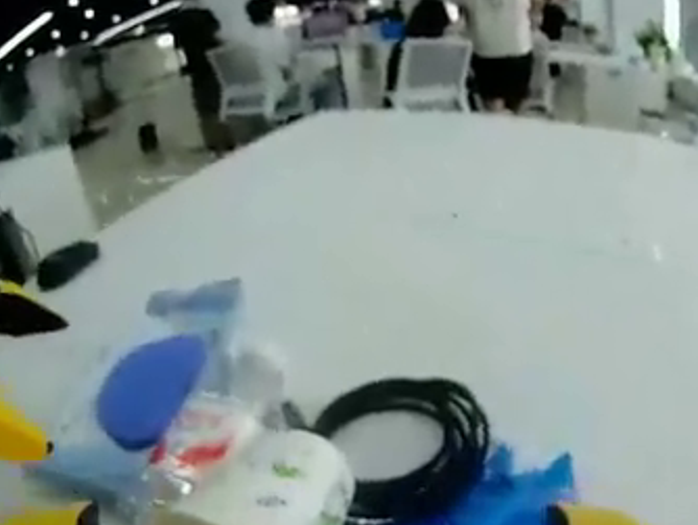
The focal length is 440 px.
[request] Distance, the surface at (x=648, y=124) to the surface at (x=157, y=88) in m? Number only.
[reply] 4.59
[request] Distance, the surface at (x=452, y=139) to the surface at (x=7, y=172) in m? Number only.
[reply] 1.92
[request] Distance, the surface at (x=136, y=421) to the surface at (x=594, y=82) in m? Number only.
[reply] 3.08
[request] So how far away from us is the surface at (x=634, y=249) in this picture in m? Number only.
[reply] 0.40
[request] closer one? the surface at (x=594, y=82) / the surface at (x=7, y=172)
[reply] surface at (x=7, y=172)
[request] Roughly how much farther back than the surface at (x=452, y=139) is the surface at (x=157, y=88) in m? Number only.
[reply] 3.53
